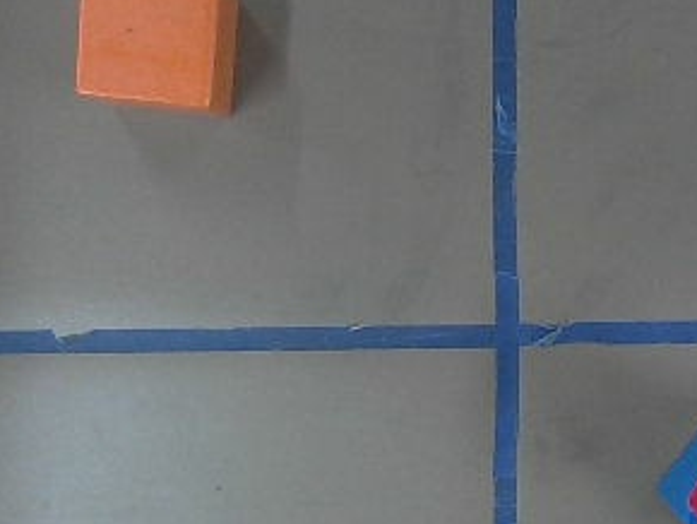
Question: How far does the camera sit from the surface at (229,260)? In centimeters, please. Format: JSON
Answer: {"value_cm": 47.6}

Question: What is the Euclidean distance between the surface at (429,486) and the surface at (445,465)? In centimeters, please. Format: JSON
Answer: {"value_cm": 1.2}

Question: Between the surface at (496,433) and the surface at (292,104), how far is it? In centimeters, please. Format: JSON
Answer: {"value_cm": 16.2}

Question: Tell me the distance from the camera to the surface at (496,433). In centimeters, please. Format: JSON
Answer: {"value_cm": 47.4}

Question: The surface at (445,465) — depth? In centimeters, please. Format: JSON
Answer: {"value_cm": 47.6}

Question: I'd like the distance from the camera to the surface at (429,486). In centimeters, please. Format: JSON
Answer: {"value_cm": 47.7}

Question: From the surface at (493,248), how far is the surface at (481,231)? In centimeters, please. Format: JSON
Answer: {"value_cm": 0.9}

